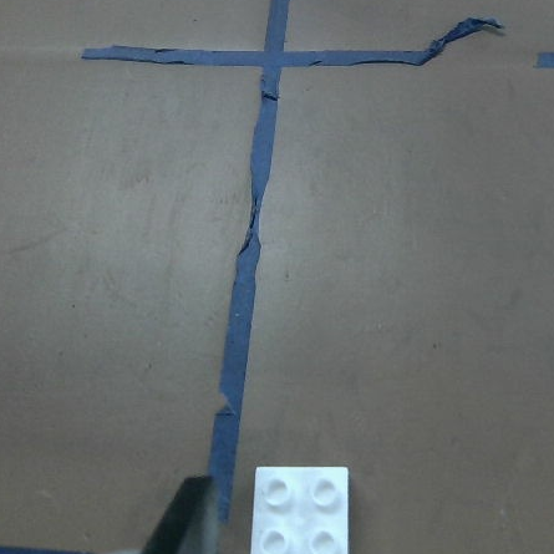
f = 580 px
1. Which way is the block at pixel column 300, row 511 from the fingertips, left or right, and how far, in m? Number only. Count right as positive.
-0.027
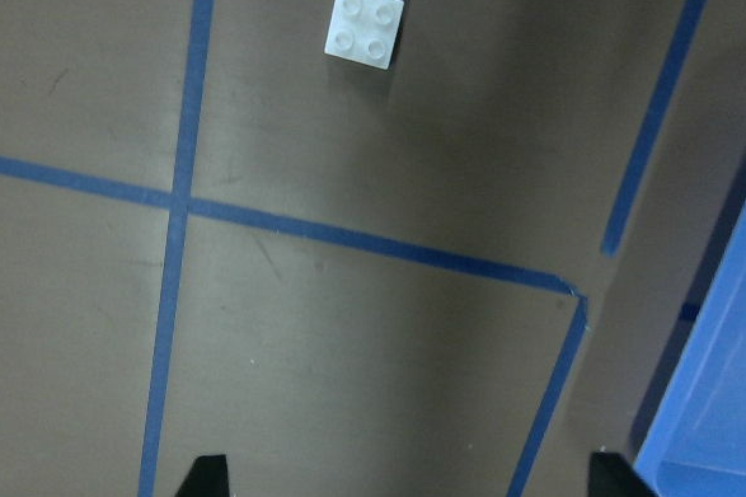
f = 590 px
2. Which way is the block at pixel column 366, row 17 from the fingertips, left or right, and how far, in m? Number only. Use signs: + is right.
-0.013
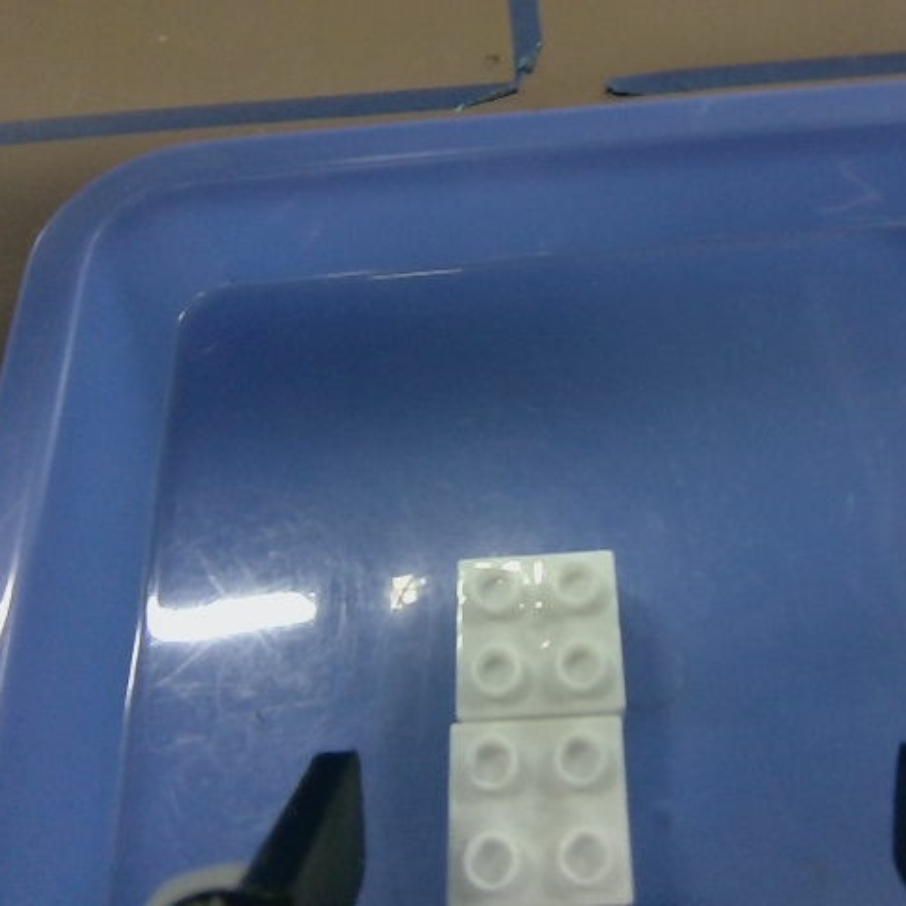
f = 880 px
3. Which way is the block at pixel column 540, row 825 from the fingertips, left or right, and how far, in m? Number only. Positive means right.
-0.015
